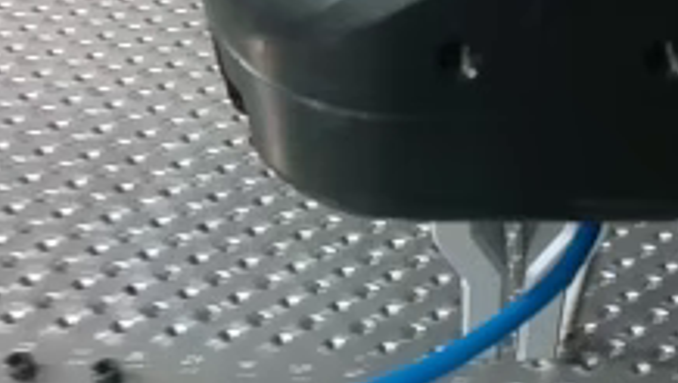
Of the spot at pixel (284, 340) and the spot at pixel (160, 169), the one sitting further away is the spot at pixel (160, 169).
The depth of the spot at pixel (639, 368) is 35.6 cm.
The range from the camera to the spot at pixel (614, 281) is 39.0 cm.
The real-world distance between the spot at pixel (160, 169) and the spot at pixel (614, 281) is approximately 20.7 cm.
